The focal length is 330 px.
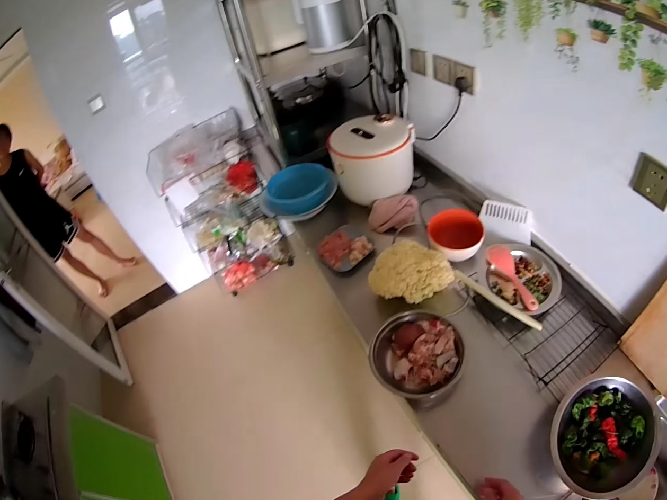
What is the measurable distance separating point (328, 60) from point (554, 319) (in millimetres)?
1091

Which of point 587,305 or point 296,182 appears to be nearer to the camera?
point 587,305

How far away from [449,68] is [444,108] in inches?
5.33

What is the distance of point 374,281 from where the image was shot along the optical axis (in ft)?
2.443

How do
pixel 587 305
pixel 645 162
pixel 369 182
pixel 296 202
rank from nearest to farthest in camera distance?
pixel 645 162 → pixel 587 305 → pixel 369 182 → pixel 296 202

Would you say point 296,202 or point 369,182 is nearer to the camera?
point 369,182

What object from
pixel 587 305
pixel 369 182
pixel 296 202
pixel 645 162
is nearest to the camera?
pixel 645 162

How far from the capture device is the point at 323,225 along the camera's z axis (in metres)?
1.094

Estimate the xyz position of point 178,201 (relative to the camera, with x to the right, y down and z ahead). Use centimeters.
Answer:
(-72.5, -22.2, 138.8)

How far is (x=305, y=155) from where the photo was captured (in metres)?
1.090

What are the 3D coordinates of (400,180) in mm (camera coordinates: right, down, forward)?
(198, -207, 944)

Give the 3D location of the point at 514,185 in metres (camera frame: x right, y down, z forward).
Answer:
(0.482, -0.176, 0.769)

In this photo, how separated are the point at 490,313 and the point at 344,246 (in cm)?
43.6

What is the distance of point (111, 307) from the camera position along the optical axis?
1821 mm

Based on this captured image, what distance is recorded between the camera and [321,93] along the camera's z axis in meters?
1.324

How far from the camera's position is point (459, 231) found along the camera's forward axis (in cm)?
79.7

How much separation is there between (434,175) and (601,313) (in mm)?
716

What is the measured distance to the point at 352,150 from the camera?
0.902 meters

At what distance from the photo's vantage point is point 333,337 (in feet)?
5.398

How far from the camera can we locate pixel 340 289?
902 millimetres

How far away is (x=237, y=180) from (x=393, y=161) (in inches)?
33.34

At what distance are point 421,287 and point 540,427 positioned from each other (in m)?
0.417
